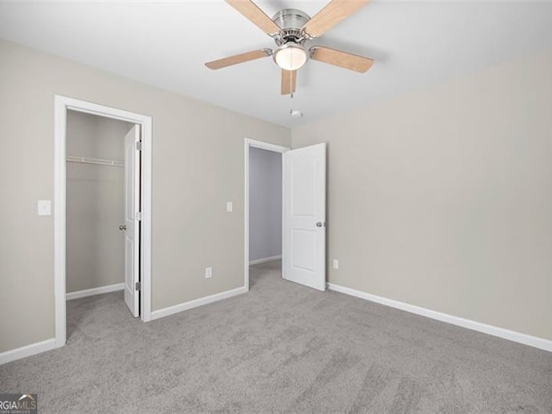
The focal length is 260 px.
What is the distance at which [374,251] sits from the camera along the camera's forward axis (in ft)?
10.1

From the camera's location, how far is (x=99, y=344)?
222 centimetres

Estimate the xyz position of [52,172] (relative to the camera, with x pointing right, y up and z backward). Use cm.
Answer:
(-177, 27, -218)

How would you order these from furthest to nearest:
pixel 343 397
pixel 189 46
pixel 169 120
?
pixel 169 120 > pixel 189 46 > pixel 343 397

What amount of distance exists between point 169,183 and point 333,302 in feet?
7.46

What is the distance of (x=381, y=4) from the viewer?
1.56 metres

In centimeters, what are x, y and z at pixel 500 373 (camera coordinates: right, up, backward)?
(155, -115, -174)

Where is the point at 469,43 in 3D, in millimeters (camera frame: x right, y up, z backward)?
(1450, 1221, -1899)

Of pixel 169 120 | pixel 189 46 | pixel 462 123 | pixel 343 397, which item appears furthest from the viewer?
pixel 169 120

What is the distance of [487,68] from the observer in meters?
2.23

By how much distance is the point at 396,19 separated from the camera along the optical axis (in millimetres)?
1683

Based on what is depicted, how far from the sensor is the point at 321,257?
3452mm

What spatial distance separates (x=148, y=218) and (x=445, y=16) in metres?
2.91

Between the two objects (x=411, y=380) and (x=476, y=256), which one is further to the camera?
(x=476, y=256)

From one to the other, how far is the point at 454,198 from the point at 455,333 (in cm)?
123

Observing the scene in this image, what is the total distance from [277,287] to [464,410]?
244cm

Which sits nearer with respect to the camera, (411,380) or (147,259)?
(411,380)

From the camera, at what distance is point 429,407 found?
147 cm

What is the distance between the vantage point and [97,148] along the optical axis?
11.3ft

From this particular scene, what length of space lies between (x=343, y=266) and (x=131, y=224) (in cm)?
254

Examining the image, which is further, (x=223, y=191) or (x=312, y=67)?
(x=223, y=191)

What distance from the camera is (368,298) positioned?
3.12 meters

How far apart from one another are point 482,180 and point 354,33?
66.8 inches
